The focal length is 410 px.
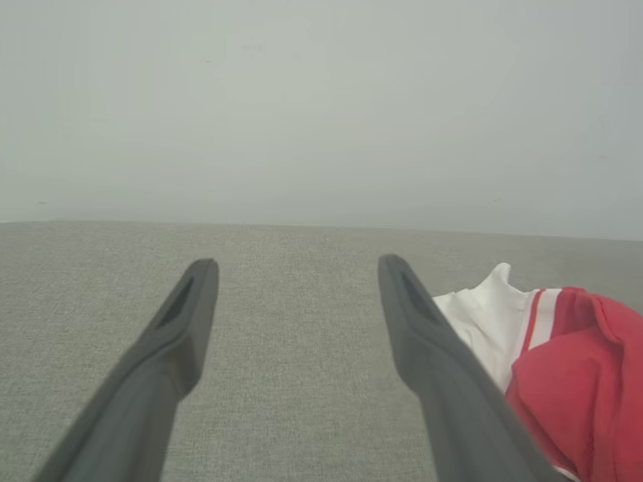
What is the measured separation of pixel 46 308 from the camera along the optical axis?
0.314 meters

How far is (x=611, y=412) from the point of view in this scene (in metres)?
0.184

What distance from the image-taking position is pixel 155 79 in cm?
56.0

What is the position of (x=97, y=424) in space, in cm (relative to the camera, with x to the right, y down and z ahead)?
(-3.5, 2.9, 6.2)

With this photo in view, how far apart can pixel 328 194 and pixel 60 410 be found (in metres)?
0.494

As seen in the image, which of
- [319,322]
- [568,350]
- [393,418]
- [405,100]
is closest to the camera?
[568,350]

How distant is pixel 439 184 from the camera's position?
675 mm

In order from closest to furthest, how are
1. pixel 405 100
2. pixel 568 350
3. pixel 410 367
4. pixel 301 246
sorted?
pixel 410 367 < pixel 568 350 < pixel 301 246 < pixel 405 100

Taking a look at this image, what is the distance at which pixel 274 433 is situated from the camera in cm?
23.7

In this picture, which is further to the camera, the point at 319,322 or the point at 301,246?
the point at 301,246

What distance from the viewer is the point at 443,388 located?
0.068 m

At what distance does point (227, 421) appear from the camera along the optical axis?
0.241 meters

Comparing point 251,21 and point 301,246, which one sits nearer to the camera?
point 301,246

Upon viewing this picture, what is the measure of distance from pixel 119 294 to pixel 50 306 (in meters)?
0.051

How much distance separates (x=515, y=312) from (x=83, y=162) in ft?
2.039

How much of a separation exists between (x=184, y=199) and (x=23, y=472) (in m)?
0.488

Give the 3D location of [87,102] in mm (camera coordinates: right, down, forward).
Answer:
(-336, -198, 568)

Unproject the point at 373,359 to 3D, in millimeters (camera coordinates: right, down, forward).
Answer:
(38, 86, 294)

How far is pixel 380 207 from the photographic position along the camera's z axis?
2.251ft

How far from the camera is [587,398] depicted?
7.84 inches

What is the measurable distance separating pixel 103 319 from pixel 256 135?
0.380 metres

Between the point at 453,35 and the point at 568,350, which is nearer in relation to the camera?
the point at 568,350

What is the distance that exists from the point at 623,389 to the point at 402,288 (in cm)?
16.3
